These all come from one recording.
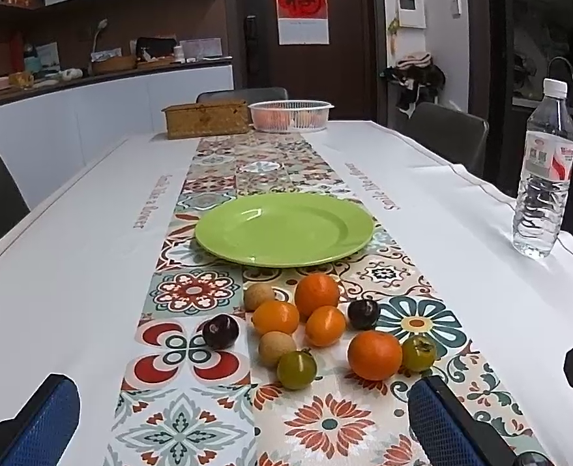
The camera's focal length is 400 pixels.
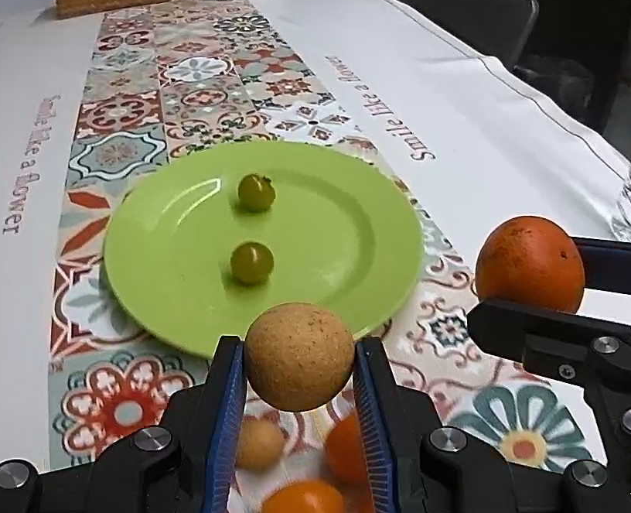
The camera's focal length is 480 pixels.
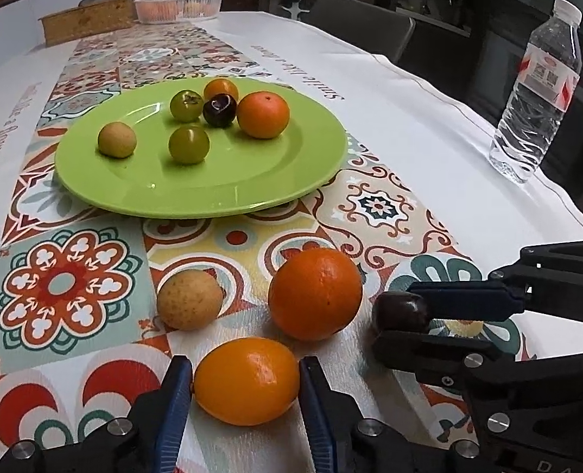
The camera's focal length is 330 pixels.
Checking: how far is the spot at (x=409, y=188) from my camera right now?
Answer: 9.7 inches.
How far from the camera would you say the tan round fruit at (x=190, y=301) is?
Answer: 4.9 inches.
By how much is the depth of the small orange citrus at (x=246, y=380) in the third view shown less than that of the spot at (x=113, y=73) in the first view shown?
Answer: 72.8 inches.
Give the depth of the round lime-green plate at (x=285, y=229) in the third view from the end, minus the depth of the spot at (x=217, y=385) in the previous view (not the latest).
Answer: 16.3 inches.
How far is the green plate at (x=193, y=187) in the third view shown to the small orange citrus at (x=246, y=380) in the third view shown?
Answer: 5.3 inches.
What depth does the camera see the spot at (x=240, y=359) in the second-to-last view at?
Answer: 4.4 inches.
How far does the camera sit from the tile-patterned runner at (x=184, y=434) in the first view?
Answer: 9.1 inches.
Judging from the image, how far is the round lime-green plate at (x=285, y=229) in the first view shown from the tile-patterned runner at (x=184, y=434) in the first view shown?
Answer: 12.6 inches.
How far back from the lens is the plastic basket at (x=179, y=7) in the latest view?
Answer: 27.2 inches.
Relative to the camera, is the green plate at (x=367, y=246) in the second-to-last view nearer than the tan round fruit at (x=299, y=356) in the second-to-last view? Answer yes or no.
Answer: No.
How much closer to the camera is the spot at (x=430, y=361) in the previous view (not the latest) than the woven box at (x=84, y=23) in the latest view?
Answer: 14.0 inches.
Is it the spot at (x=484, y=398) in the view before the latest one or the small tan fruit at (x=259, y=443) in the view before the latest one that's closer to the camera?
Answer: The small tan fruit at (x=259, y=443) in the view before the latest one.
